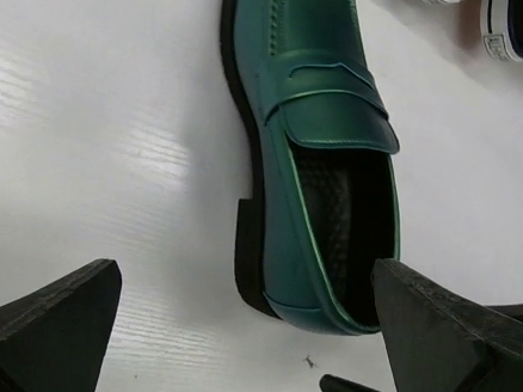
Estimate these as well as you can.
- the dark teal-green glossy loafer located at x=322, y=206 forward distance from tips along the gripper's pointing direction: 12.7 cm
- sideways offset of the dark teal-green glossy loafer from fingertips: Right by 4.7 cm
